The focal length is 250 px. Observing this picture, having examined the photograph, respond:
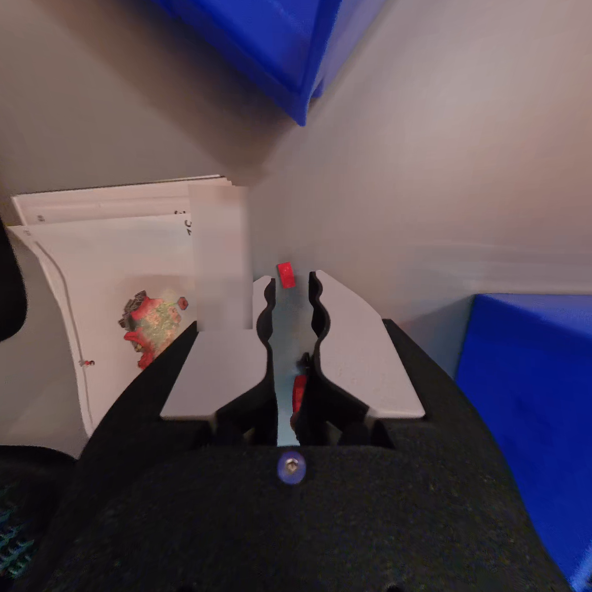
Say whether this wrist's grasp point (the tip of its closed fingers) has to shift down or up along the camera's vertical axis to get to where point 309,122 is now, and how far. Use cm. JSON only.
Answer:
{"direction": "up", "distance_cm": 8.3}

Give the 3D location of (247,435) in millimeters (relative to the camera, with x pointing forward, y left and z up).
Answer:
(188, 37, -106)

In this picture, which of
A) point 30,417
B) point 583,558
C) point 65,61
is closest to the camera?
point 583,558

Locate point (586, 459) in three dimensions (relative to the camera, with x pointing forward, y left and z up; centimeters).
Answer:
(8.7, -10.2, -5.7)

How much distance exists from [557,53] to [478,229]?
0.085 meters

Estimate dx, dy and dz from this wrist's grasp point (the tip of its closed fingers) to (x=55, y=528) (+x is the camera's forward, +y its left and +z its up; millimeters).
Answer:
(-98, 43, -52)

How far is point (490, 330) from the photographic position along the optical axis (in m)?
0.145

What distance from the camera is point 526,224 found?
0.483 ft

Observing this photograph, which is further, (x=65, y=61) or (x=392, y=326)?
(x=65, y=61)

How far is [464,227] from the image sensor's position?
0.149 metres

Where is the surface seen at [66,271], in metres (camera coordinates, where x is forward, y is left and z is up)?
(0.162, 0.149, 0.016)

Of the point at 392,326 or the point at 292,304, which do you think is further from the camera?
the point at 292,304

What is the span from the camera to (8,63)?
12.7 cm

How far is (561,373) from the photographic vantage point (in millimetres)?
99

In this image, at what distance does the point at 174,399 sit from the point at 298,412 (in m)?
0.123

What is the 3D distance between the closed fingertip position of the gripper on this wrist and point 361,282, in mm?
47

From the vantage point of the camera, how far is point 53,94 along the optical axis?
0.131 m

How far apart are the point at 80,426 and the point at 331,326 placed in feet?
0.799

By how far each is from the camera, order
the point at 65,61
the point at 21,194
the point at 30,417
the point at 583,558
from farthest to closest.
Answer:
the point at 30,417 → the point at 21,194 → the point at 65,61 → the point at 583,558

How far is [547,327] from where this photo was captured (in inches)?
4.21

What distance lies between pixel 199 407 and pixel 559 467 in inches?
5.43

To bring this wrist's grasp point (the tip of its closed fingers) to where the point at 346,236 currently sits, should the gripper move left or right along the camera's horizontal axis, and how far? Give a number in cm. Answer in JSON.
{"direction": "right", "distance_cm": 3.2}

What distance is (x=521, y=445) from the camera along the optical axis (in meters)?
0.116

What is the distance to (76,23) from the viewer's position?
121 mm

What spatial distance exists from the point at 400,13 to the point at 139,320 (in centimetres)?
22.5

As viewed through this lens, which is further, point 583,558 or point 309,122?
point 309,122

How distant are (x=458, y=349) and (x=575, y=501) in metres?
0.094
